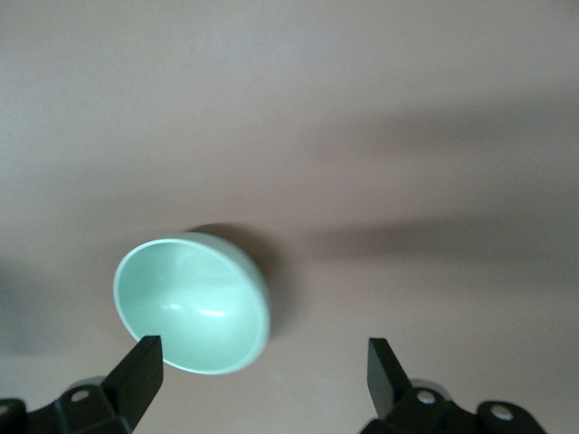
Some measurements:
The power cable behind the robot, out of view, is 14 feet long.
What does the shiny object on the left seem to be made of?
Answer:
Smooth plastic or glazed ceramic
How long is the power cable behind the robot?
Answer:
14 feet
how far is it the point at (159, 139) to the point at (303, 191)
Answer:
0.130 meters
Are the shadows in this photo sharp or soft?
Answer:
The shadows are soft, with blurry edges.
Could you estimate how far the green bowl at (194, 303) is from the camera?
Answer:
0.329 meters
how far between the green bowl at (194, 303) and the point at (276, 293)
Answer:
0.077 meters
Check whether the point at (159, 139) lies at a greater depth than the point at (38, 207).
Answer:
no
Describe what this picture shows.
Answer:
A mint green bowl sits on a plain, pale surface, with two black gripper fingers reaching in from the bottom corners.
